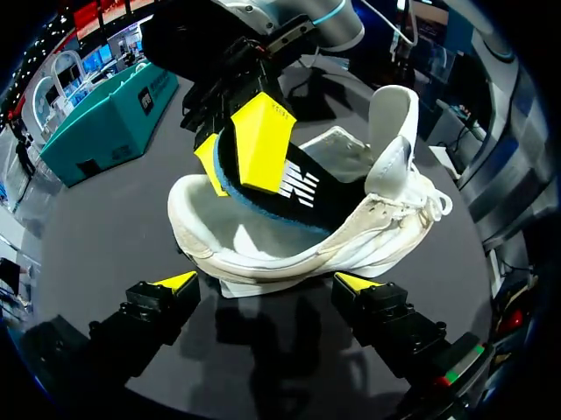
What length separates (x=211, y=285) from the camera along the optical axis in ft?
0.569

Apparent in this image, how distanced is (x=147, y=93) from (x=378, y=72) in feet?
13.126

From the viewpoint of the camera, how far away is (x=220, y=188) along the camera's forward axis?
88 millimetres

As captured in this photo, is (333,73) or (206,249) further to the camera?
(333,73)

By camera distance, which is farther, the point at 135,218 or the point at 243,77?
the point at 135,218

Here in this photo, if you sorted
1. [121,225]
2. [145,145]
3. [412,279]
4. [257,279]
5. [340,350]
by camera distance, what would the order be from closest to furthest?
[257,279]
[340,350]
[412,279]
[121,225]
[145,145]

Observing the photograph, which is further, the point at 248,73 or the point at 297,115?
the point at 297,115

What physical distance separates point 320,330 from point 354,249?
10.2 cm

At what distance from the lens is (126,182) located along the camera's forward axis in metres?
0.246

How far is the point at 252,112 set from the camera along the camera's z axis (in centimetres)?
7.4

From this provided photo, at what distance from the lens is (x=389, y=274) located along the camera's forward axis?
17.5cm

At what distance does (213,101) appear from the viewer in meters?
0.114

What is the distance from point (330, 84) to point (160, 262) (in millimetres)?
561

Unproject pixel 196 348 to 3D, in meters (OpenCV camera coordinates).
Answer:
(-0.080, 0.142, 0.137)

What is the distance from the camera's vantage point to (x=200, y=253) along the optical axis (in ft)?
0.317

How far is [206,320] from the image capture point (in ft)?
0.506

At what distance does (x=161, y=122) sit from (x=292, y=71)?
0.422m

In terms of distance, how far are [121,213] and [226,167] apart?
0.252 metres

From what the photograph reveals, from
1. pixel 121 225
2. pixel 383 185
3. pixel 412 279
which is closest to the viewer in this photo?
pixel 383 185

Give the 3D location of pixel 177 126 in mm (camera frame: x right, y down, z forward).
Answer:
(-199, -171, 316)

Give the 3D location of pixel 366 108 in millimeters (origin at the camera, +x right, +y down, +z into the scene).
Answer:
(219, -240, 355)

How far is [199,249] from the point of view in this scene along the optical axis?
3.75 inches

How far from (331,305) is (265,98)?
7.23 inches
